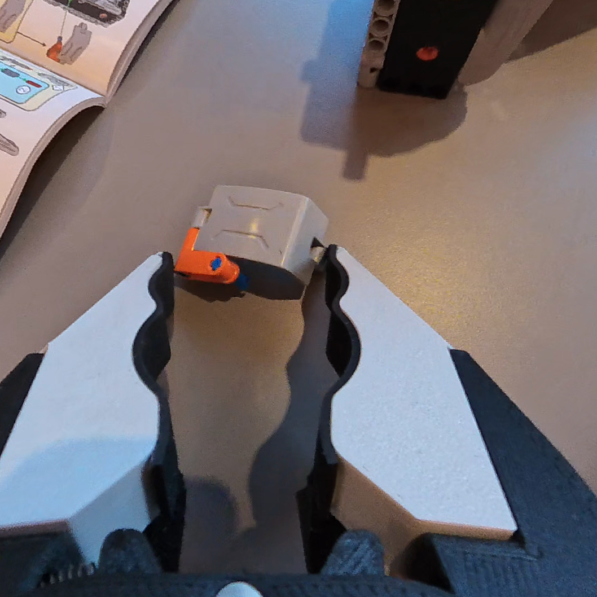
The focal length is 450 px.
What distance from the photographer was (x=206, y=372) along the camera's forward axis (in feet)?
0.49

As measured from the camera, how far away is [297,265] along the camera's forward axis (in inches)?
5.53

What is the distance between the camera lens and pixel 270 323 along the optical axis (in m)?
0.15

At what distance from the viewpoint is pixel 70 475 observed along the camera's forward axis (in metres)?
0.07

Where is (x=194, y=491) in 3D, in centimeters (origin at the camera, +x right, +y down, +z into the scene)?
(-3.4, 6.0, 14.0)

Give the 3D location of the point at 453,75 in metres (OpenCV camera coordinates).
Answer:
(0.049, -0.075, 0.158)

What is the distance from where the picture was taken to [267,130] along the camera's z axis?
16.9 centimetres

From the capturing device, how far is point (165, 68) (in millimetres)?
175

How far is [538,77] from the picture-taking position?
0.17m

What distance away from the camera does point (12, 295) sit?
6.01 inches

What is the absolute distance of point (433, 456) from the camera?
7.4cm
